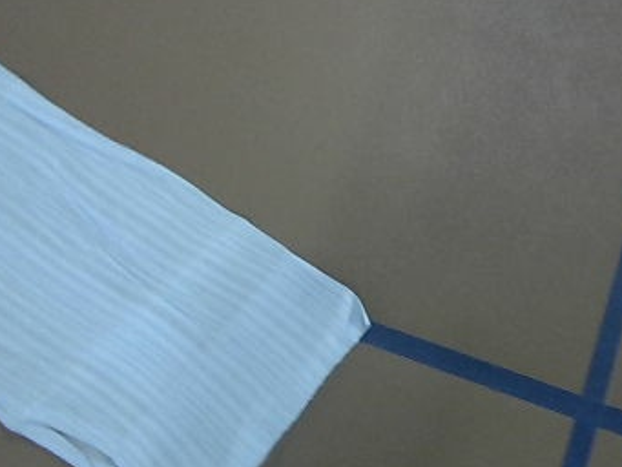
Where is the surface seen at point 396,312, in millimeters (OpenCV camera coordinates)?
(38, 35, 370)

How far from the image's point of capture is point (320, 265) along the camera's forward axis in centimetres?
37.8

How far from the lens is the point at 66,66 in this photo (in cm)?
40.9

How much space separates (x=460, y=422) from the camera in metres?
0.36

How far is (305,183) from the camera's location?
0.39 m

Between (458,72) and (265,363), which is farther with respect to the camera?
(458,72)

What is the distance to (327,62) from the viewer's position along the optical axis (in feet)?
1.31

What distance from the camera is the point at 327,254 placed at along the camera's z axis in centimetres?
37.9

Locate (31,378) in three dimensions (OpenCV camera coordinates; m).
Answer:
(-0.114, 0.059, 0.372)

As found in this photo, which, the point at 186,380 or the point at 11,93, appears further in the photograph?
the point at 11,93

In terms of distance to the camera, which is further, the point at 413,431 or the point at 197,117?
the point at 197,117

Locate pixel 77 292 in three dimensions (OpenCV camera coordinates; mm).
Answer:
(-99, 25, 381)

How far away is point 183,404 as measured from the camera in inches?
14.39

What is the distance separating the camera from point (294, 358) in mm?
365

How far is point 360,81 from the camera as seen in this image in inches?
15.63

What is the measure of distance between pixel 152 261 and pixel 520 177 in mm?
169

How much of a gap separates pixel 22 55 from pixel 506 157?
0.760 feet

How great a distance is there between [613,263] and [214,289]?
0.582ft

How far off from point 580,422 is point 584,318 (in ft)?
0.14

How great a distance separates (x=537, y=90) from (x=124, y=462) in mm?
244
